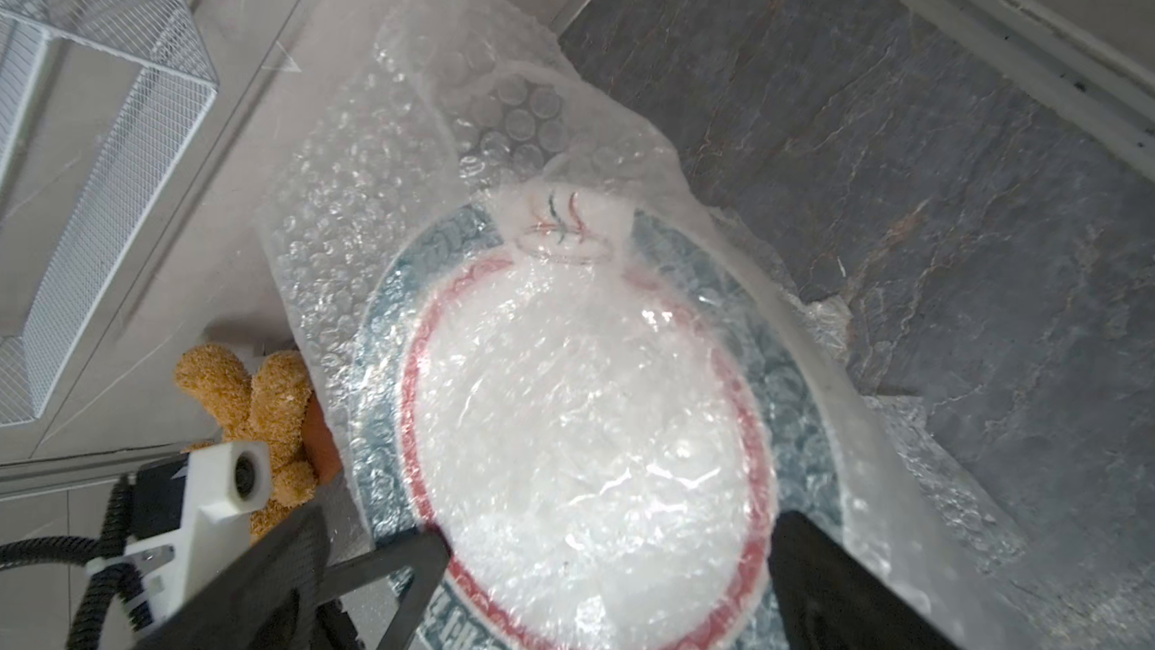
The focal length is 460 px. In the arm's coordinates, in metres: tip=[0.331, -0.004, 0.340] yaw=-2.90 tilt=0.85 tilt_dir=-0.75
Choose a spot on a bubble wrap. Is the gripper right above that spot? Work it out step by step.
Bubble wrap: pixel (585, 401)
Where the gripper would land: (674, 472)
Offset right in the picture ≈ -0.032 m
Offset up in the picture ≈ 0.020 m
Picture right, in the arm's axes = (cos(yaw), sin(yaw)) = (cos(-2.90), sin(-2.90)) = (-0.971, -0.239)
Picture up, in the arm's axes = (-sin(yaw), cos(yaw)) = (0.239, -0.971)
Move = offset right × picture right + offset up × picture up = -0.032 × (-0.971, -0.239) + 0.020 × (0.239, -0.971) = (0.036, -0.012) m
New position = tip + move = (0.331, -0.004) + (0.036, -0.012) = (0.367, -0.016) m
Length of the move = √(0.036² + (-0.012)²) = 0.038 m
Lined up (within 0.02 m)? 0.038 ≥ 0.02, so no
